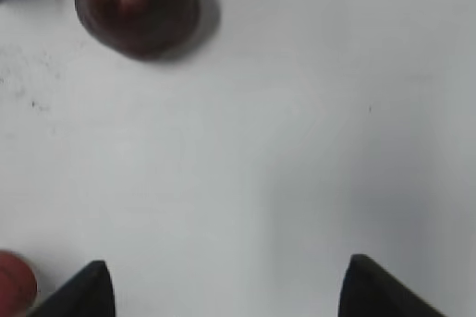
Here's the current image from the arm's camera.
[request] Please give the horizontal and the vertical move that line up the jaws with the dark red apple-like fruit. Answer in a sentence.
[reply] The offset is 4.5 cm left and 5.8 cm up.
[request] How far away from the viewer does the dark red apple-like fruit sit? Tell me briefly.
[reply] Somewhere near 23.9 cm.
